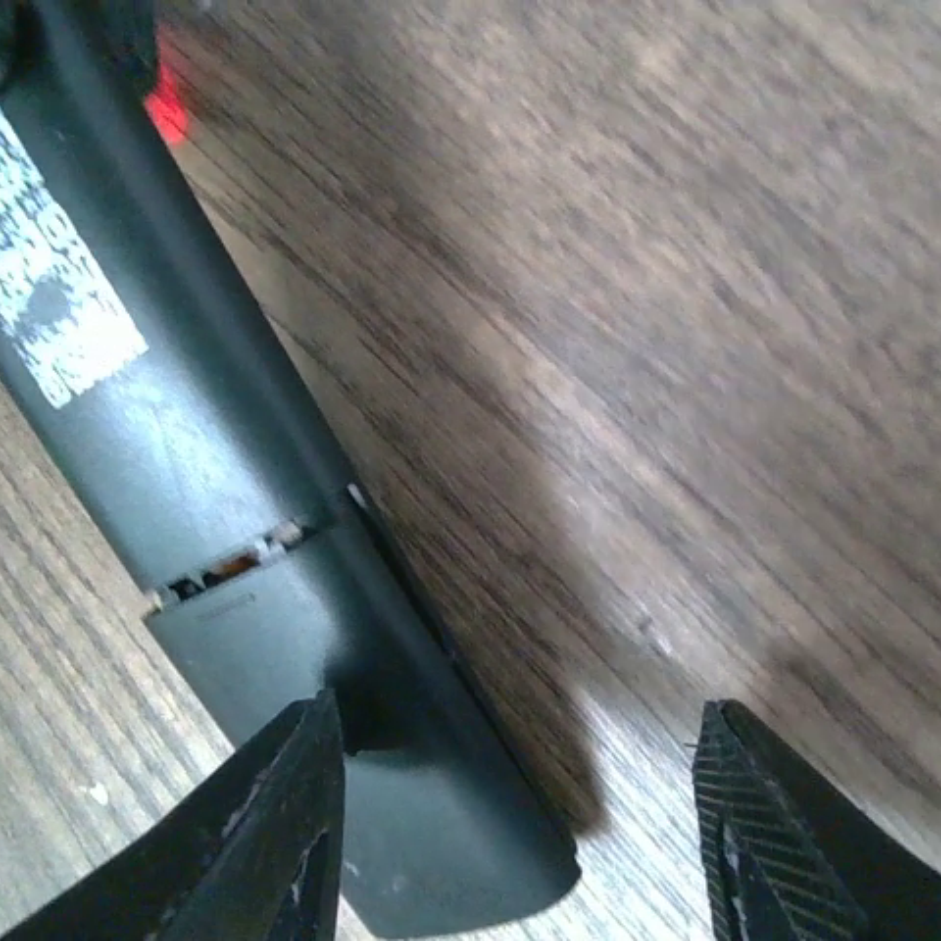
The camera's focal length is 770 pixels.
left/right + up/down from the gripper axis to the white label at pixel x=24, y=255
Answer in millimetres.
Left: 62mm, up: 56mm
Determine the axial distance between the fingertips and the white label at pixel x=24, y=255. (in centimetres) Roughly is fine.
2cm
